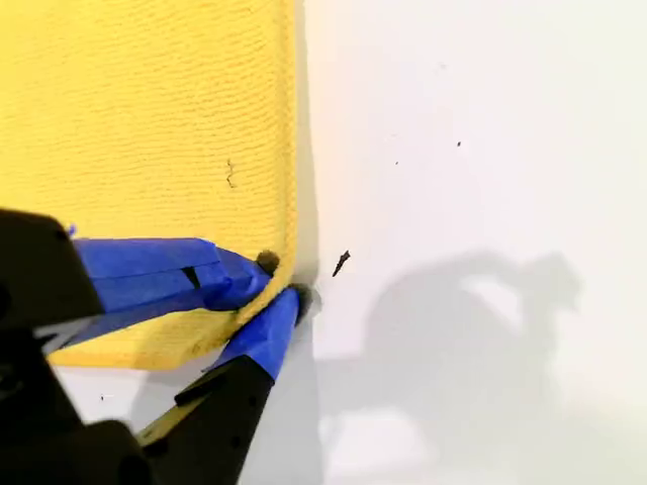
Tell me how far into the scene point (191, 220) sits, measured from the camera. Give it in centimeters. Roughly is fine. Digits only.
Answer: 15
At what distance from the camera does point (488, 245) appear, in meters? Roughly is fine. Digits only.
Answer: 0.13
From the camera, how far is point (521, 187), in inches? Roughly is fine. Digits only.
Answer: 5
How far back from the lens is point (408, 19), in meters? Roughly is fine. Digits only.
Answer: 0.14
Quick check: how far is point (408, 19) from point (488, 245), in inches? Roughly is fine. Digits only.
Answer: 3
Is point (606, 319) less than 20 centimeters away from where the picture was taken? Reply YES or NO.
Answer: YES
